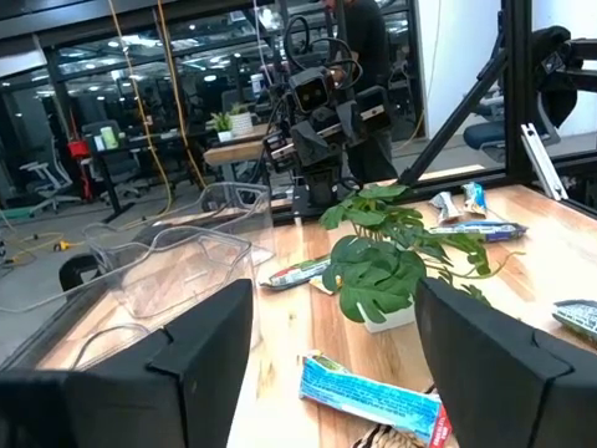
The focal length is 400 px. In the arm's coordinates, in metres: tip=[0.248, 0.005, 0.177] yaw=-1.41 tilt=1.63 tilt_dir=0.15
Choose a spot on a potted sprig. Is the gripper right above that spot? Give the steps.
Potted sprig: at (384, 256)
Spot straight below the gripper: below the image
Gap right in the image ≈ 0.045 m
Gap up in the image ≈ 0.215 m
Image right, in the arm's axes = (cos(yaw), sin(yaw)) = (cos(-1.41), sin(-1.41)) = (0.160, -0.987)
Image up, in the arm's axes = (-sin(yaw), cos(yaw)) = (0.987, 0.160)
Move = gap right · image right + gap up · image up = 0.045 · (0.160, -0.987) + 0.215 · (0.987, 0.160) = (0.219, -0.010) m
New position = tip + move = (0.248, 0.005) + (0.219, -0.010) = (0.467, -0.005) m
Distance to move = √(0.219² + (-0.010)²) = 0.219 m
Lined up (within 0.02 m)? 0.219 ≥ 0.02, so no
